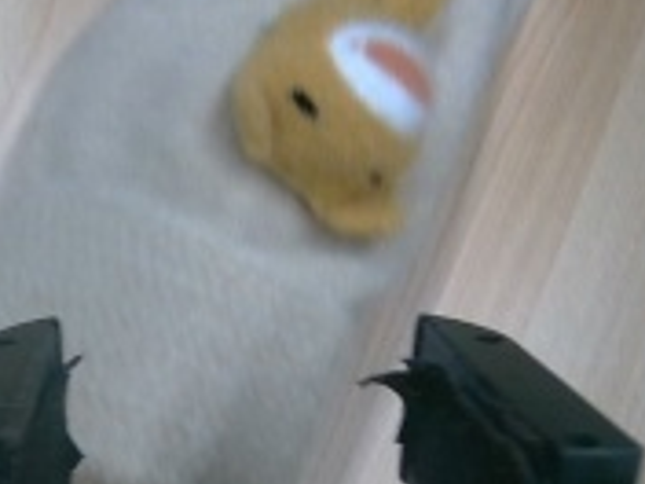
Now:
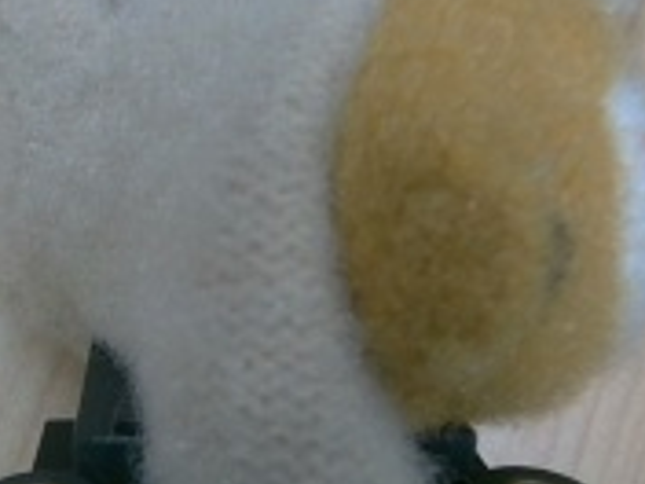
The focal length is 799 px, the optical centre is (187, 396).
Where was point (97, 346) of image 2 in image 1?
hidden
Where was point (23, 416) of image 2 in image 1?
hidden
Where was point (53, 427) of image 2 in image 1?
hidden
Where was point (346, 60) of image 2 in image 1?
out of view
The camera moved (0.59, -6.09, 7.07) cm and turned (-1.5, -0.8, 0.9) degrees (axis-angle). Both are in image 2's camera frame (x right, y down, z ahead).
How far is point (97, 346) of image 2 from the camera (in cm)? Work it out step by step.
In image 1: hidden, so can't triangulate
Depth by eye ≈ 9.9 cm
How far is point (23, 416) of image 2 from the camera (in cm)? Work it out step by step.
In image 1: hidden, so can't triangulate
Depth by eye ≈ 12.2 cm
